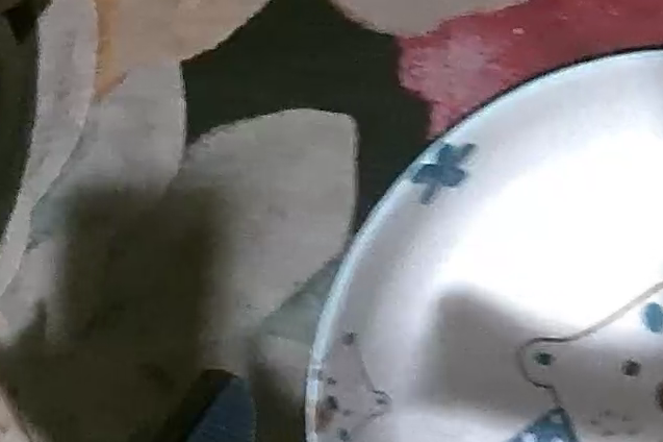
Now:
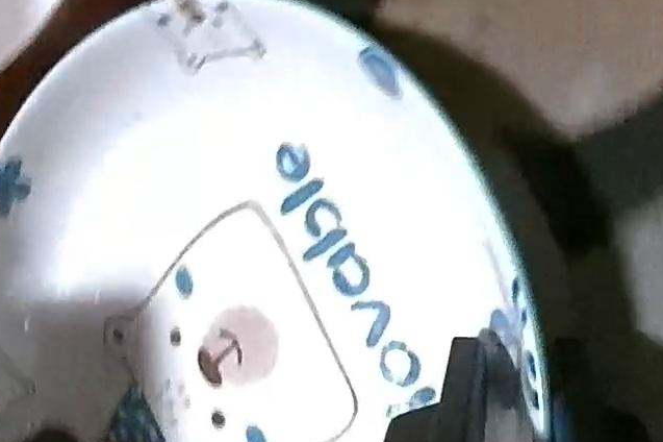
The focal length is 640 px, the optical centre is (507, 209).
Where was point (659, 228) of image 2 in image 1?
[44, 17]
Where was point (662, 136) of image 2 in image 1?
out of view
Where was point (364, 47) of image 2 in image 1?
out of view
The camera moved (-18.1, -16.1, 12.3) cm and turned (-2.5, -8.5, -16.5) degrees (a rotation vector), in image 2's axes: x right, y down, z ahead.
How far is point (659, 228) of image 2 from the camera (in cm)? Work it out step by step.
In image 1: (44, 17)
Lens distortion: too large to triangulate
Depth ≈ 13.6 cm
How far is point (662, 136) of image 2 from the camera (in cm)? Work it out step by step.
In image 1: out of view, so can't triangulate
Depth ≈ 13.8 cm
